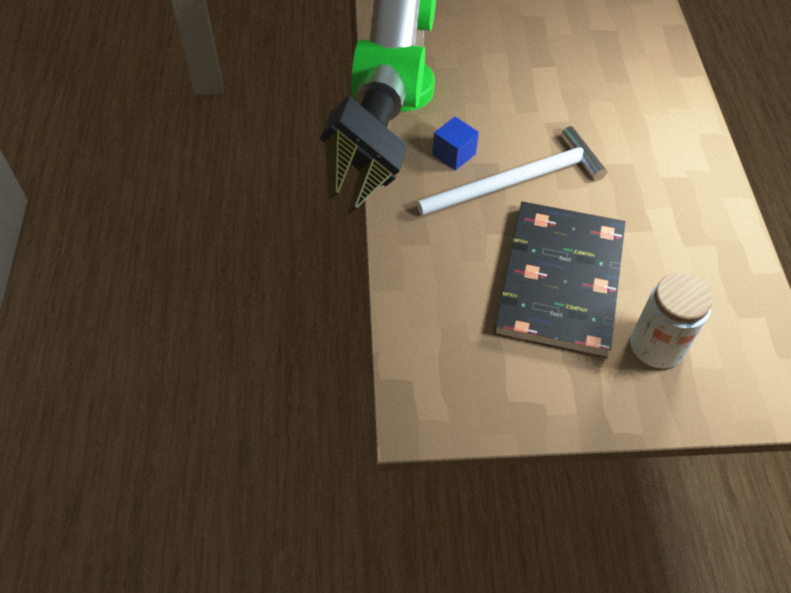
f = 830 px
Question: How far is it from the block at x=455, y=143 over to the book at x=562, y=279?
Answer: ~0.30 m

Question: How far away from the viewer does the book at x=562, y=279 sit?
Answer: ~1.27 m

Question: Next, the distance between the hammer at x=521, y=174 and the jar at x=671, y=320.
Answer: ~0.40 m

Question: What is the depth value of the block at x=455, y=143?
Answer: ~1.38 m

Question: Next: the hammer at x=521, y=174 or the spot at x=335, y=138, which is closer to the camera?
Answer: the spot at x=335, y=138

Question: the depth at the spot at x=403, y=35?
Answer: ~1.16 m

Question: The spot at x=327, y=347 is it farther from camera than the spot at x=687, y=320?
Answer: yep

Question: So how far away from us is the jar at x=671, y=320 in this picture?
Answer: ~1.11 m

